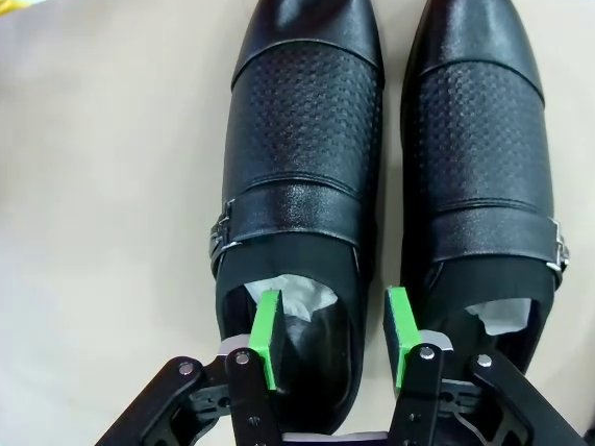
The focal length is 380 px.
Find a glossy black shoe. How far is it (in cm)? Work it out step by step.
Position in the image: (304, 128)
Edge pixels: (223, 184), (374, 196)
Apparent span = sqrt((374 - 223)^2 + (196 - 184)^2) = 151 px
Physical span: about 7.2 cm
Depth = focal length * physical span / apparent span = 380 * 7.2 / 151 = 18.1 cm
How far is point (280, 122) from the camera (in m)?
0.169
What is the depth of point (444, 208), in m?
0.158
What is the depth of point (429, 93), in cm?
17.7
